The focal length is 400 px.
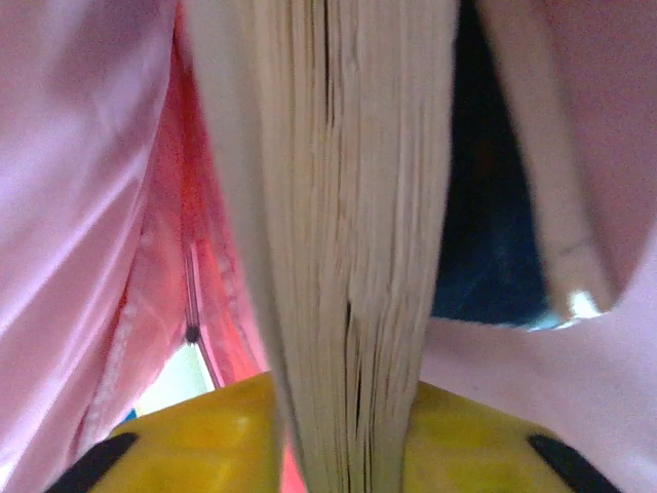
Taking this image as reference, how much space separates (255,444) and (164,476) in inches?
0.55

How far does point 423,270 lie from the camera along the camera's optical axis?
0.208 feet

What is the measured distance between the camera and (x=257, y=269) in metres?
0.062

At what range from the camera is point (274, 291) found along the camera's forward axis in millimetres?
62

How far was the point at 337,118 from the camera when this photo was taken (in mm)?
57

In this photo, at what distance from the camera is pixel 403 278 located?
0.063 meters

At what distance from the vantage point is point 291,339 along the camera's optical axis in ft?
0.206

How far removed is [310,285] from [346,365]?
0.015 meters

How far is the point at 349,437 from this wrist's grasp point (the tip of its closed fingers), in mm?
27

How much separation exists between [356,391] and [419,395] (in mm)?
18

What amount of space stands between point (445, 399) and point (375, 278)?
3.2 cm

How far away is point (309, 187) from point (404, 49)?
0.023 meters

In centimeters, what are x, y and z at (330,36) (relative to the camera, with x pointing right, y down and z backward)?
(0.0, -2.9, -5.5)

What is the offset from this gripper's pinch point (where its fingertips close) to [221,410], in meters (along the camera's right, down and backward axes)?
(-0.020, -0.004, 0.021)

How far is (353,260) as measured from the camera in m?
0.061

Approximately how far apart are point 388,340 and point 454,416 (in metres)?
0.021

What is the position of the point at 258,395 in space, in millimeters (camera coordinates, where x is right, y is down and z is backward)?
(-13, 29, -78)

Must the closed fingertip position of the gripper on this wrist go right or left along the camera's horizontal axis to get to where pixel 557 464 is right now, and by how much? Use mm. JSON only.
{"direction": "right", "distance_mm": 31}

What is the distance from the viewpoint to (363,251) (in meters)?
0.061

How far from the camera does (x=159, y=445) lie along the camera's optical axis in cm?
6.2

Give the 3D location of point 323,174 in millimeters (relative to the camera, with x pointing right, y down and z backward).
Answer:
(0, -11, -59)
